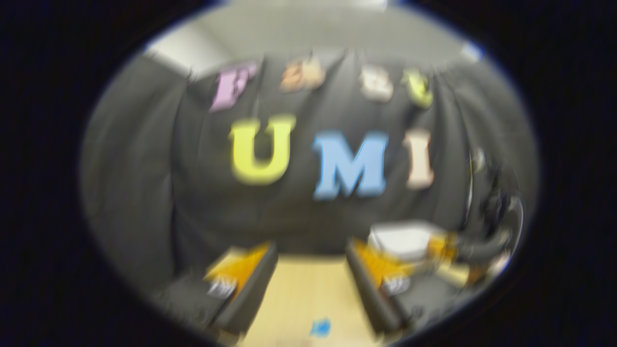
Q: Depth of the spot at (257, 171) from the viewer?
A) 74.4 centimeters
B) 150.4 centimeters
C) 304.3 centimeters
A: A
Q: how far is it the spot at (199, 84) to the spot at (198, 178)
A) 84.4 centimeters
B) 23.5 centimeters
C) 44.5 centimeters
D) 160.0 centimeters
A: A
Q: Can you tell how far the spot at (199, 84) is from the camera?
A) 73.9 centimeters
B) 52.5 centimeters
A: A
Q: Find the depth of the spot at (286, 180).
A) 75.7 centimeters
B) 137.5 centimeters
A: A
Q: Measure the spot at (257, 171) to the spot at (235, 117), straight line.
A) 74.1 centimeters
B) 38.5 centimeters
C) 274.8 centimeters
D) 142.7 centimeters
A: B
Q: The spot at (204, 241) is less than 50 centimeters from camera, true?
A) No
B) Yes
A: A
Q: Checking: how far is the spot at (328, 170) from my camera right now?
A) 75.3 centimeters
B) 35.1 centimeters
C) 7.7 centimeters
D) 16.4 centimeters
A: A
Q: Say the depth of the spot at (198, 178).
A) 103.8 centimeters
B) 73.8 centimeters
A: B
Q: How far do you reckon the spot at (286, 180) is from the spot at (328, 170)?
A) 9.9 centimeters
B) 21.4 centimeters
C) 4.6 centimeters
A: B
